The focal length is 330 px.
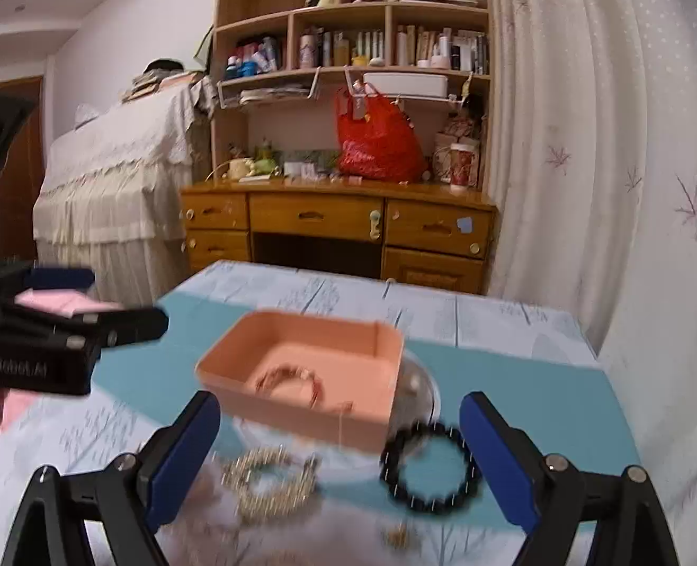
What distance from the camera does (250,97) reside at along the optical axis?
107.9 centimetres

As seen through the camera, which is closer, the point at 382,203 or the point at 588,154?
the point at 588,154

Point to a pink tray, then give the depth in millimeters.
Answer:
(233, 363), 318 millimeters

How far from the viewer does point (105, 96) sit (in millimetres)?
1390

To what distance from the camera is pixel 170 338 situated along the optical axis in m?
0.373

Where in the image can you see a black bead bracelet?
(431, 472)

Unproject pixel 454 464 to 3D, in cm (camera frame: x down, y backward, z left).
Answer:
(14.7, -22.6, -8.8)

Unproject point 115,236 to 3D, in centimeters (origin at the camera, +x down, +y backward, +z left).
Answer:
(-23.6, -122.9, 109.2)

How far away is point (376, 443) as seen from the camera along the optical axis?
8.94 inches

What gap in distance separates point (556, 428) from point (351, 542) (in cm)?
22.3

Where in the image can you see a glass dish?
(418, 389)

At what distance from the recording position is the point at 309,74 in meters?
1.106

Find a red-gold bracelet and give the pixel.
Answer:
[294, 382]

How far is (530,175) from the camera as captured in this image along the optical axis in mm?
580

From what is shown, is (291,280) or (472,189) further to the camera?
(472,189)

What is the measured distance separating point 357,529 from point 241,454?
11.3 centimetres

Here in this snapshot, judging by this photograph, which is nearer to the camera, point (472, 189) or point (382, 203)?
point (382, 203)

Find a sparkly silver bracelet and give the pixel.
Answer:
(270, 487)

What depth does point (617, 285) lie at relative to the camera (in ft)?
1.241

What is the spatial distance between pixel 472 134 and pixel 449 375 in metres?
1.217

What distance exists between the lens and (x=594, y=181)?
0.415m

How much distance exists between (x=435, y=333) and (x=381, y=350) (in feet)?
0.312
